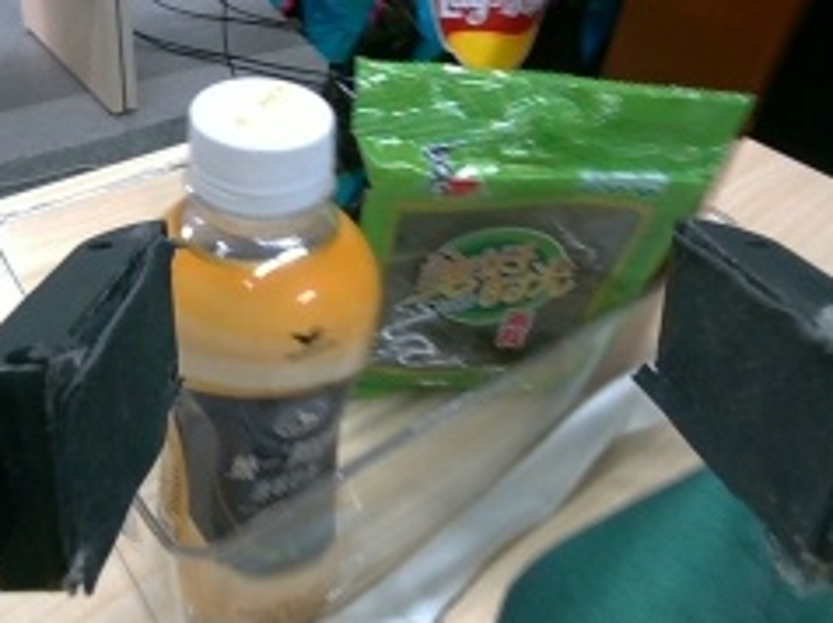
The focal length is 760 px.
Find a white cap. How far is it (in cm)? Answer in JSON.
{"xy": [260, 173], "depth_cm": 15.1}
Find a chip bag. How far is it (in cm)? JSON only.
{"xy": [537, 169], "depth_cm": 22.4}
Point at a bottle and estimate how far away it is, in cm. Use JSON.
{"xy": [274, 271], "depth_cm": 16.1}
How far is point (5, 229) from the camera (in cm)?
27.3
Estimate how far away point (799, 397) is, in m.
0.075
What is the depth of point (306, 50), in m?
2.034
